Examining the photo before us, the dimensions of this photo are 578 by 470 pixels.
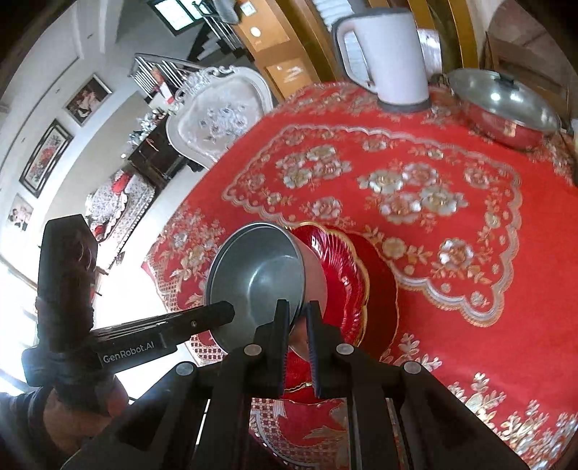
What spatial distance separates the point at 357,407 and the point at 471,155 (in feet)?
1.356

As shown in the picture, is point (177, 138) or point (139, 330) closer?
point (139, 330)

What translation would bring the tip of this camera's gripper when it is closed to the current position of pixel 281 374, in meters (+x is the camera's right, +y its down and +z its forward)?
(-0.006, 0.008, -0.059)

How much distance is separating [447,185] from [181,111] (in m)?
0.983

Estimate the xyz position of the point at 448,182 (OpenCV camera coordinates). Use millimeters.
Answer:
(234, -100, 268)

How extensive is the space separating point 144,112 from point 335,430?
4.564m

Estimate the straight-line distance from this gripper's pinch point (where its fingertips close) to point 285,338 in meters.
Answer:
0.040

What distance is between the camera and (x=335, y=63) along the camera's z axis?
0.853 metres

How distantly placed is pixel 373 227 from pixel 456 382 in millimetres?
227

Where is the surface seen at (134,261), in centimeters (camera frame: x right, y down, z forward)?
(-206.8, 16.5, 232.2)

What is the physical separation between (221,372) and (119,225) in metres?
3.615

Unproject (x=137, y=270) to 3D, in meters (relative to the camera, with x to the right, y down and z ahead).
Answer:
(-1.872, 0.265, 2.159)

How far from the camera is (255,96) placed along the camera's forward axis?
796mm

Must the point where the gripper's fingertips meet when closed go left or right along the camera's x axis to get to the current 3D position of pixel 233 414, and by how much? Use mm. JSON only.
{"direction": "left", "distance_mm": 18}

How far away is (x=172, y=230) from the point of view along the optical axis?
0.539 metres

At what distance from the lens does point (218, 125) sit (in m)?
0.836

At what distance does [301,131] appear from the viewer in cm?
50.0

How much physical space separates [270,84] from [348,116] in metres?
1.061

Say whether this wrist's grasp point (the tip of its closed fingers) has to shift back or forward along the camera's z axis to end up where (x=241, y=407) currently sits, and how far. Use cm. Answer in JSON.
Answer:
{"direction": "back", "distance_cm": 7.8}

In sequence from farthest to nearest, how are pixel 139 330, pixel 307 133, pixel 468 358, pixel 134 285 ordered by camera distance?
1. pixel 134 285
2. pixel 307 133
3. pixel 468 358
4. pixel 139 330

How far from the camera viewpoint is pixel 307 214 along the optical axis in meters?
0.354

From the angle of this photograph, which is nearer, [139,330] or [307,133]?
[139,330]

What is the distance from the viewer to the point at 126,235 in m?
2.673

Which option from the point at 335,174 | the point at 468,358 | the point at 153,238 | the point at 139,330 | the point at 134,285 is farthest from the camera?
the point at 153,238

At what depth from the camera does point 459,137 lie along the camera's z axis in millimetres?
294

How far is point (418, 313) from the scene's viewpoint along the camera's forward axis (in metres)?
0.214

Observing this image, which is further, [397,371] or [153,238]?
[153,238]
